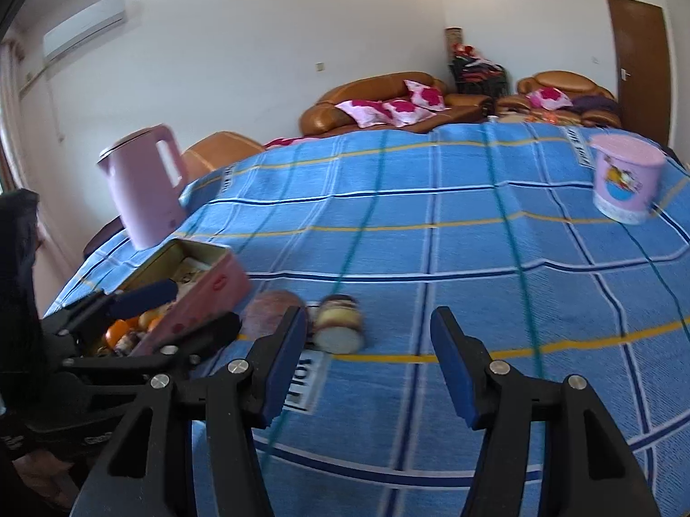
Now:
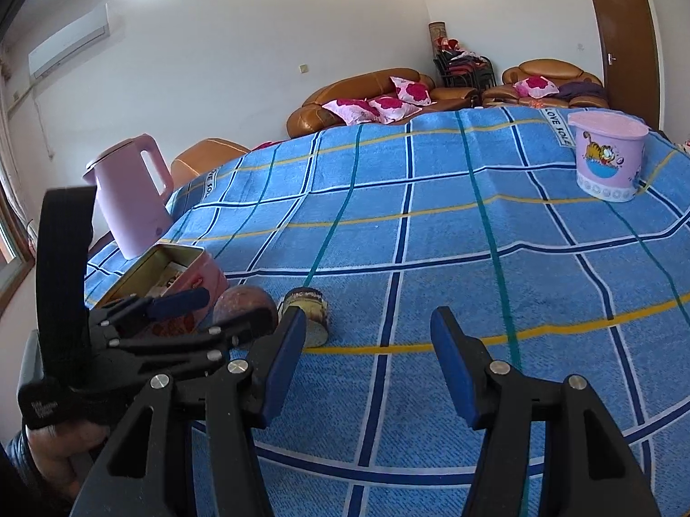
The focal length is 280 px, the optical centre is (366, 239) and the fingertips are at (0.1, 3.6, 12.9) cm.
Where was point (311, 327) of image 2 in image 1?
[344, 334]
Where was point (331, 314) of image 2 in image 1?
[363, 322]
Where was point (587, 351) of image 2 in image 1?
[602, 365]
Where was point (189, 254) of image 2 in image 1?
[209, 252]
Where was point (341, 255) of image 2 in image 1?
[369, 262]
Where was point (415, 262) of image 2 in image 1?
[444, 274]
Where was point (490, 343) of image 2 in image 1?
[516, 355]
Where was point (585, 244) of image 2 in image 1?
[602, 265]
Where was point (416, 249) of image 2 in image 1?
[444, 261]
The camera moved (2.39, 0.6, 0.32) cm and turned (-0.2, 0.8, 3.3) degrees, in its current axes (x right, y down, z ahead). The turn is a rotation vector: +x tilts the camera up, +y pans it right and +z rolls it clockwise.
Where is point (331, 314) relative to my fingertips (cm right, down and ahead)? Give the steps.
Same point in image 1: (363, 322)
Lens distortion: small
With the camera's turn undone = (363, 322) rotated by (0.2, -0.8, -3.3) degrees = (364, 321)
Shift in x = 364 - 331 = 33 px
Pixels from centre = 364 - 366 = -2 px
Depth = (focal length * move right - pixels from centre * move ahead) / shift = (280 * 2.39 - (-2) * 0.32) / 33 = (669.2 - (-0.64)) / 33 = 669.84 / 33 = 20.3 cm
Right of the camera ~ -2.6 cm
Down from the camera ~ 5.6 cm
From the fingertips = (right, down, depth) - fingertips = (-2.6, 5.6, 20.3) - (0.1, 3.6, 12.9) = (-2.7, 2.0, 7.4) cm
If I closed now, would that point be between the fingertips? no
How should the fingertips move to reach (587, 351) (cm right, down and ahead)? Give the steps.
Same point in image 1: (602, 365)
Lens distortion: too large to triangulate
Depth ~ 11.7 cm
Right of the camera ~ 13.1 cm
Down from the camera ~ 6.7 cm
From the fingertips = (right, down, depth) - fingertips = (13.1, 6.7, 11.7) - (0.1, 3.6, 12.9) = (13.0, 3.1, -1.2) cm
If I closed now, would that point be between the fingertips? no
